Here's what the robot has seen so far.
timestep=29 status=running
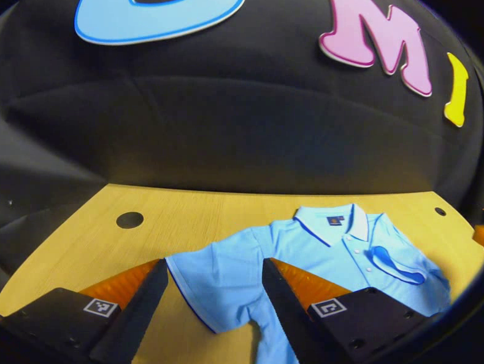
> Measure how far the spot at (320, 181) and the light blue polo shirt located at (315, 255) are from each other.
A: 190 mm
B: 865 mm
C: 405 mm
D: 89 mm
A
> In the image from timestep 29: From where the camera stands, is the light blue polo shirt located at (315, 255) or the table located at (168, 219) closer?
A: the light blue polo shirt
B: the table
A
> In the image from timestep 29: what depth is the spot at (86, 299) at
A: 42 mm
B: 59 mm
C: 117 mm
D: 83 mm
B
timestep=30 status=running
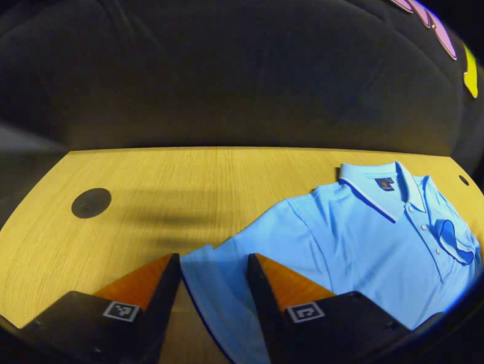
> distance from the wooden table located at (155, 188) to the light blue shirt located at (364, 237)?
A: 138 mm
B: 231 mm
B
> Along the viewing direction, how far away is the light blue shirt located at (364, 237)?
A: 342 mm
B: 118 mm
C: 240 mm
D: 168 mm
D
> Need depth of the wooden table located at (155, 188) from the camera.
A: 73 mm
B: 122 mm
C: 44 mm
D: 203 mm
D
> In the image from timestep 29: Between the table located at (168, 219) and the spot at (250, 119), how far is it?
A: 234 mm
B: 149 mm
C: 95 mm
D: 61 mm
A
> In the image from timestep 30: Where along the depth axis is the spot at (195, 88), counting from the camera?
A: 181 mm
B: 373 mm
A
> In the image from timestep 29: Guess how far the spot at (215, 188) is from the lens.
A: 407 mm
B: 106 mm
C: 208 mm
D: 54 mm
A
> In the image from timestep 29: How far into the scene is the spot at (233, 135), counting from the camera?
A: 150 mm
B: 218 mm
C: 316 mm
C
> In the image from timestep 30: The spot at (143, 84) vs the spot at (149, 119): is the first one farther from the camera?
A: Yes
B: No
B
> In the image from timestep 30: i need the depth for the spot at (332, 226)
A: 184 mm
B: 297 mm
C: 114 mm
A
